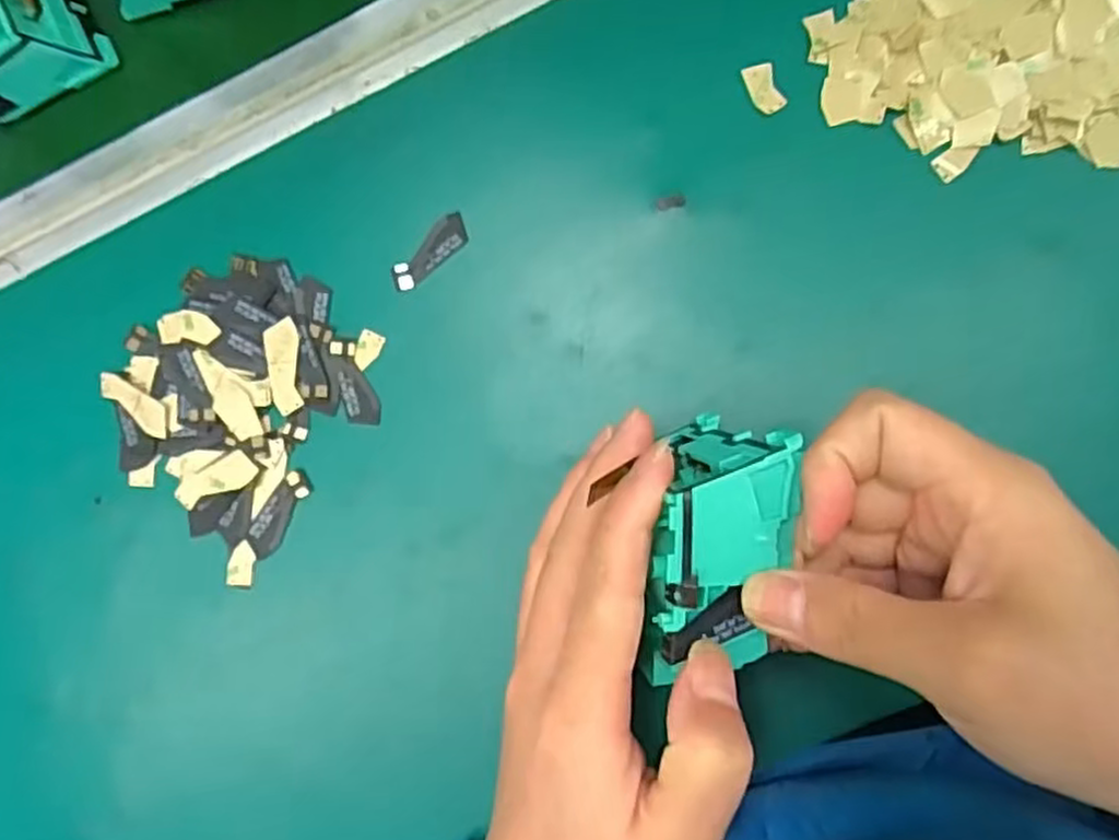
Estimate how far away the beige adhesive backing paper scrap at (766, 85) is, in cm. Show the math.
Edge pixels: (753, 65), (774, 114)
Real size ≈ 2.0 cm
Size in the image = √((774 - 753)² + (114 - 65)²) = 53 px
Focal length ≈ 810 px
Distance = focal length × real size / size in the image = 810 × 2.0 / 53 = 30.6 cm
